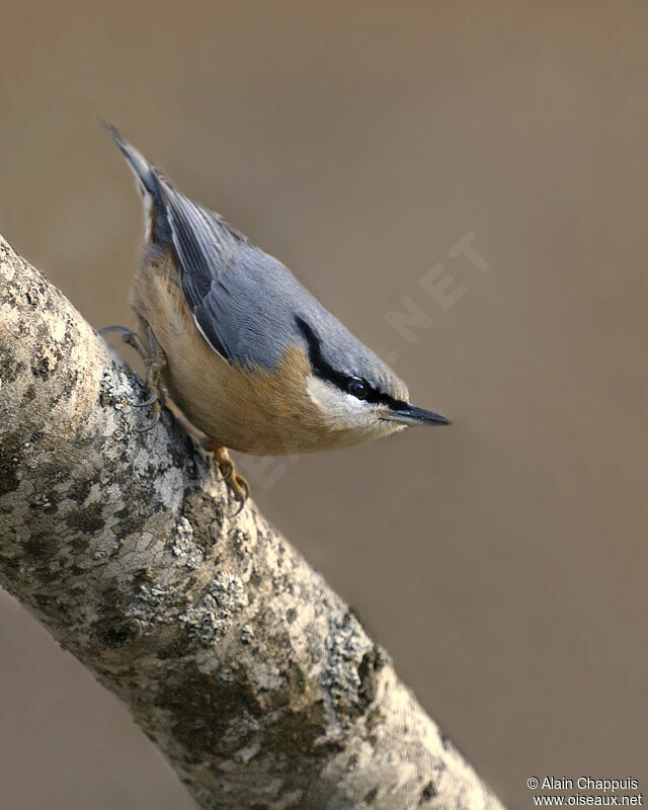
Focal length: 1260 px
(1) Edge to edge, how wide is the bird?
Solution: 4.9 cm
(2) Where along the depth axis is the bird, counting from the camera?
Solution: 32.4 cm
